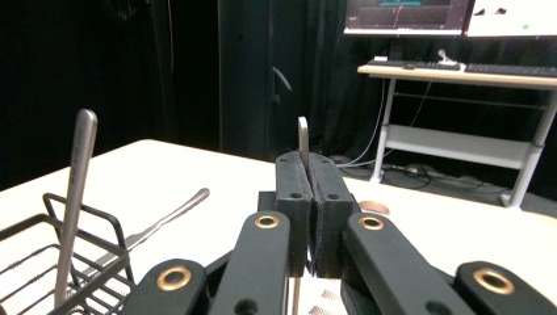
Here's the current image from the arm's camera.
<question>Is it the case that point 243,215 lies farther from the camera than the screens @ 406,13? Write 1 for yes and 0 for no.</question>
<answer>0</answer>
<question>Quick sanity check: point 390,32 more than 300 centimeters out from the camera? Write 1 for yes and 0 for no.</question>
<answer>0</answer>
